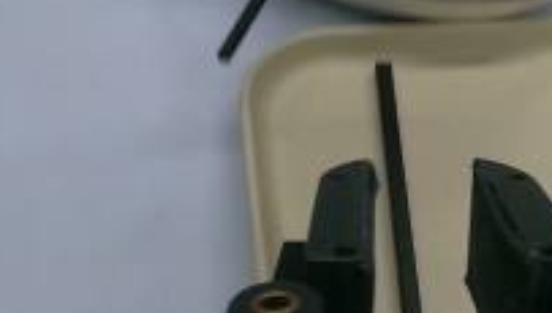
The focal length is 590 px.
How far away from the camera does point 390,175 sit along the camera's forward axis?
0.19 metres

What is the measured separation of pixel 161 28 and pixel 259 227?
0.11 m

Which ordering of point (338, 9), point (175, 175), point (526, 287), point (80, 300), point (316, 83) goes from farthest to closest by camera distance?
point (338, 9), point (316, 83), point (175, 175), point (80, 300), point (526, 287)

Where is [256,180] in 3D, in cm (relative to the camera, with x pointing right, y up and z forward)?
(-0.5, -0.7, 17.7)

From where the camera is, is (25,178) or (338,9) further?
(338,9)

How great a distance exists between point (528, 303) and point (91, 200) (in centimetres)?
14.5

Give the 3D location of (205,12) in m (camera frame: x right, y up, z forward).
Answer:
(-0.027, 0.057, 0.244)

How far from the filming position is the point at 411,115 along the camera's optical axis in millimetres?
206

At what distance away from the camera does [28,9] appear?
0.803ft

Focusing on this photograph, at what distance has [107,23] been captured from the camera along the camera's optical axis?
240 mm

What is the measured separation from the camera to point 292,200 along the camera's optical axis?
7.22 inches

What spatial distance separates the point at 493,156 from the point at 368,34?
6.4 cm

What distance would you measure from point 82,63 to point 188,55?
37 mm

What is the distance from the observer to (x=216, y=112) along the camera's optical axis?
0.687ft

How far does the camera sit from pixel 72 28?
238 mm

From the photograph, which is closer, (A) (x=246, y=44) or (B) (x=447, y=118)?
(B) (x=447, y=118)

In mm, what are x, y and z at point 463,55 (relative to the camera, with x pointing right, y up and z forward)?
(73, 39, 222)

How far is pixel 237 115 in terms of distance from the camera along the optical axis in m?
0.21

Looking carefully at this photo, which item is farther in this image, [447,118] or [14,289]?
[447,118]

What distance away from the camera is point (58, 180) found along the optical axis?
19.2cm

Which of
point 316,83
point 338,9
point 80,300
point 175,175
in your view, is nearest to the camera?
point 80,300

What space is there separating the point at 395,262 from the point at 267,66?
0.268ft
